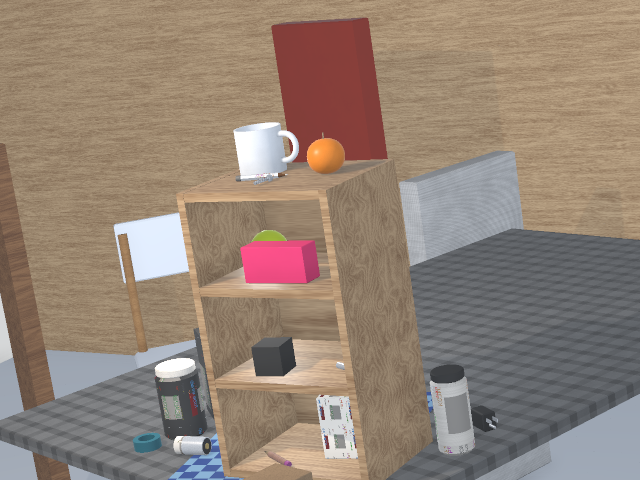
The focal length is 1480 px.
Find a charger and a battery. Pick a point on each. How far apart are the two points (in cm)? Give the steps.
Charger: pixel (483, 418), depth ~ 257.8 cm
Battery: pixel (192, 445), depth ~ 266.6 cm
Difference across the image ~ 51.7 cm
Depth difference = 266.6 - 257.8 = 8.8 cm
Total distance = sqrt(difference across the image**2 + depth difference**2) = sqrt(51.7**2 + 8.8**2) = 52.4 cm
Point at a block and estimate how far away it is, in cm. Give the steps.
Position in the image: (280, 262)
Edges: (243, 263), (317, 261)
Apparent size = sqrt((317 - 243)**2 + (263 - 261)**2) = 74 px
True size ~ 12.7 cm
Distance = focal length * true size / apparent size = 1480 * 12.7 / 74 = 254.0 cm
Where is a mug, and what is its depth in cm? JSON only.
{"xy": [263, 148], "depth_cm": 248.3}
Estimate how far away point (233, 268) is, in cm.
255.9
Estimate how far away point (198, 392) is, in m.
2.770
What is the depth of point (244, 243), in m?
2.586
